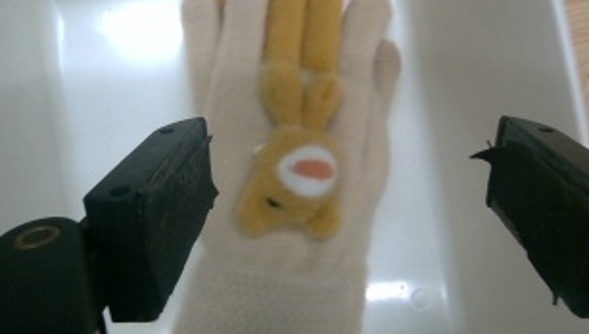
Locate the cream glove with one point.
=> (254, 325)
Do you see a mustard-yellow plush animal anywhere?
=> Yes.
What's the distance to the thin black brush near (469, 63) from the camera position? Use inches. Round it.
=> Not visible.
